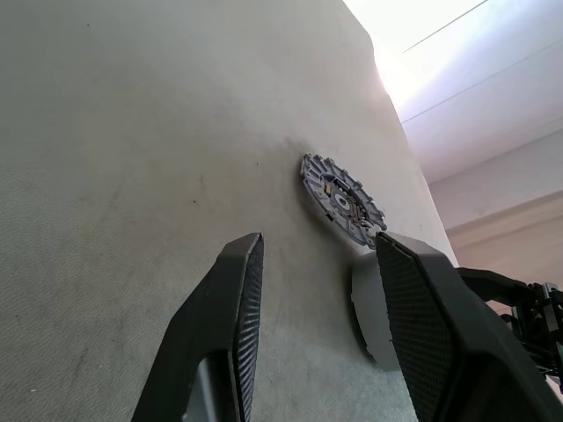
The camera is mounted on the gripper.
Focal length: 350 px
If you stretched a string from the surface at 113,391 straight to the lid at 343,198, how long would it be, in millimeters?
Roughly 208 millimetres
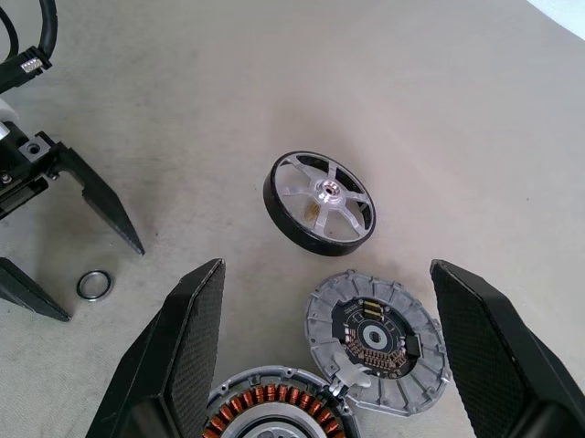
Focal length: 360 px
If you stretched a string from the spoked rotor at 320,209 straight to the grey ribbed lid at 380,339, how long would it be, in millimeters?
Roughly 87 millimetres
